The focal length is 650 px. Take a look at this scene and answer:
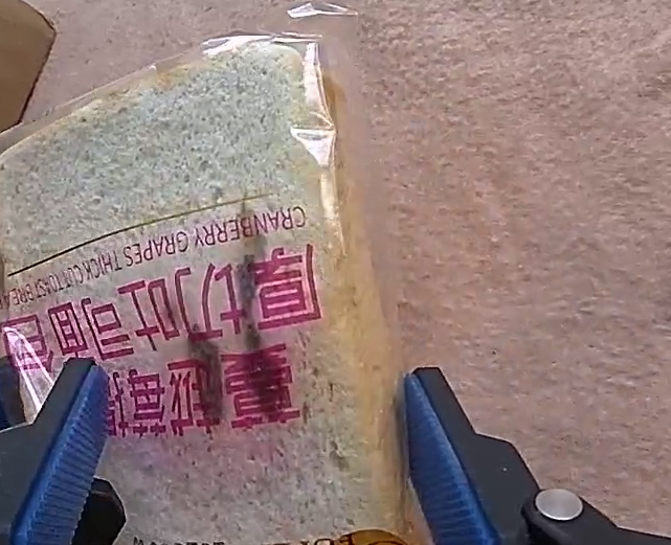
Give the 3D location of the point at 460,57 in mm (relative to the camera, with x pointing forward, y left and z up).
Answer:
(167, -35, 58)

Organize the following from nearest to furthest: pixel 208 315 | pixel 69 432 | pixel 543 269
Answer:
pixel 69 432
pixel 208 315
pixel 543 269

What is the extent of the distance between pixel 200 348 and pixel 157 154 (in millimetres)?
38

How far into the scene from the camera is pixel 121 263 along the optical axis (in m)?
0.12

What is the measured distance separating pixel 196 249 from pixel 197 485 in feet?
0.14

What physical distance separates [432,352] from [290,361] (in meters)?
0.05

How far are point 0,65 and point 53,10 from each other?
0.209 feet

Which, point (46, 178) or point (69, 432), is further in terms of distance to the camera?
point (46, 178)

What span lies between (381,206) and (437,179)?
0.02 meters

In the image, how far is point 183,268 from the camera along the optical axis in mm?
115

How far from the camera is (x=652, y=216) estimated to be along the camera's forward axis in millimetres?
127

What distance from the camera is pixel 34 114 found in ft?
1.05

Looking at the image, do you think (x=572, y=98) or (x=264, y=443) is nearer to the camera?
(x=264, y=443)

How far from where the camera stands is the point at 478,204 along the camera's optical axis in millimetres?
154

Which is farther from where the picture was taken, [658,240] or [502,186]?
[502,186]

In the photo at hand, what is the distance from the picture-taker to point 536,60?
15.3cm

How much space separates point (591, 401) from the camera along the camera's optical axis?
4.91 inches

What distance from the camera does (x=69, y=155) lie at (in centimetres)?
12.6

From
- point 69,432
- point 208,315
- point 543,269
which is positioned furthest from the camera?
point 543,269

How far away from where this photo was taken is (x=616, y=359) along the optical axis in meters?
0.12

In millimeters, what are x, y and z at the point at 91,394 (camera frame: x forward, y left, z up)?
(105, 42, -22)

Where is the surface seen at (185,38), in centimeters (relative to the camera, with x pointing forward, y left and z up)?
(24.9, 6.0, 9.7)

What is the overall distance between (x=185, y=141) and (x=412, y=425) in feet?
0.22
